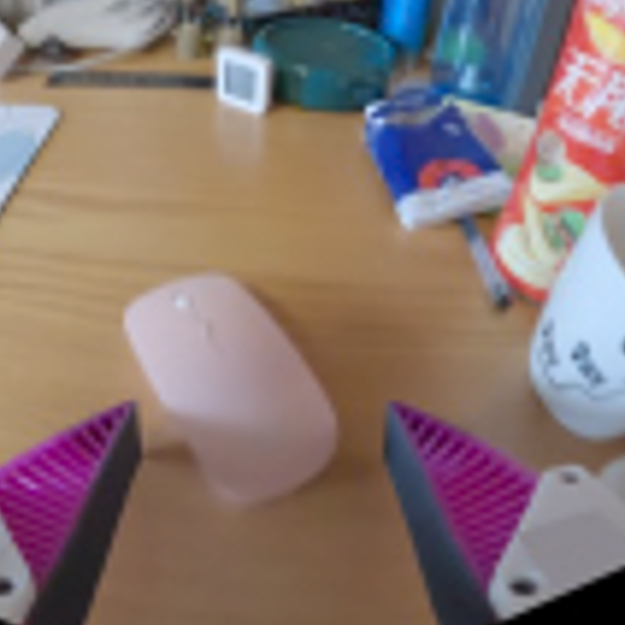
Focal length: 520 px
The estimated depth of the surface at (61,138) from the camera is 13 inches.
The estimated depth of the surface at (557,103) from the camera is 8 inches.
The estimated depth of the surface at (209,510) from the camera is 8 inches.
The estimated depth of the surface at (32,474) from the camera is 4 inches.
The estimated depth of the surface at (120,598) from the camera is 6 inches.
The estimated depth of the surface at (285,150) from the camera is 14 inches.
